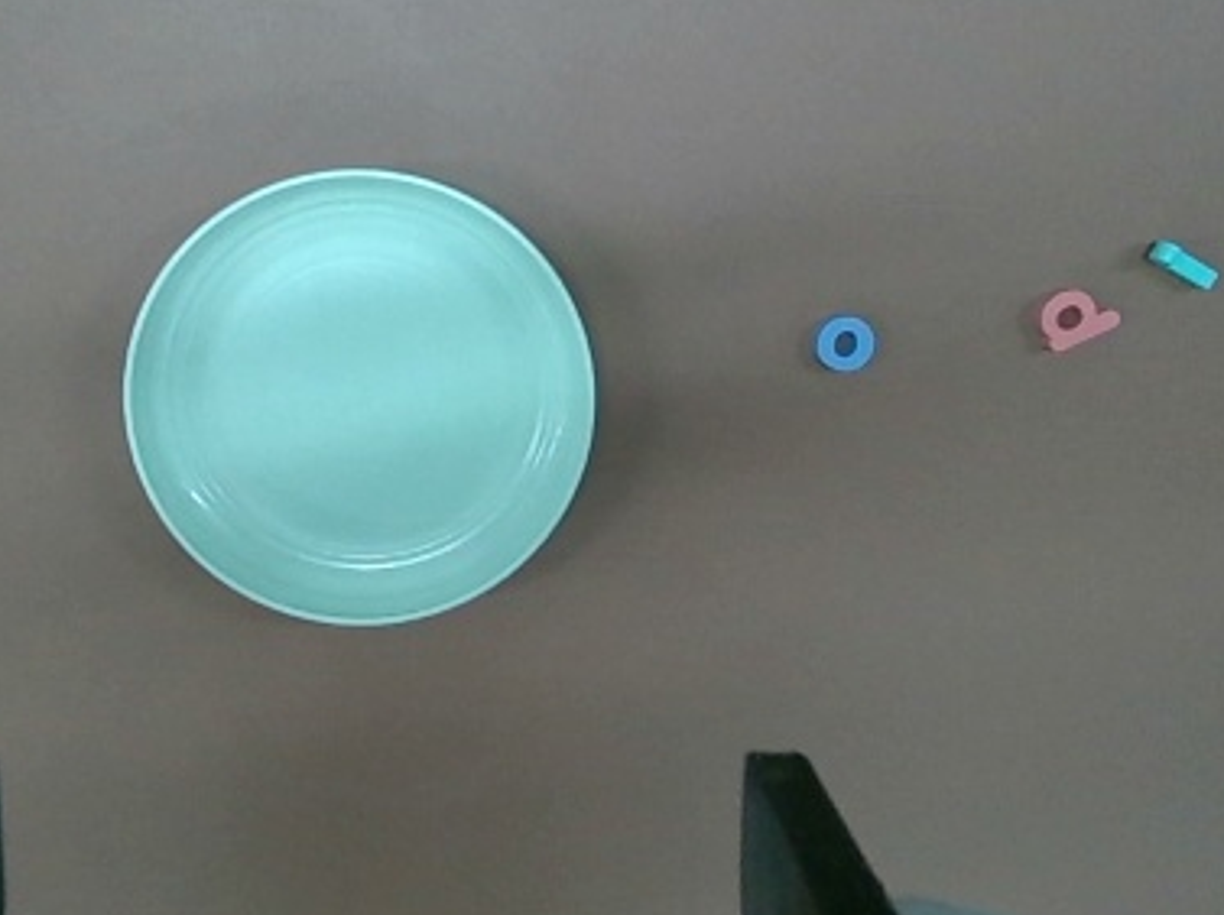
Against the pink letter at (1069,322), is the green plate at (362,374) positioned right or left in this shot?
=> left
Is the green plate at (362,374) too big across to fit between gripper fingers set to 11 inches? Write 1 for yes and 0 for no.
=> 0
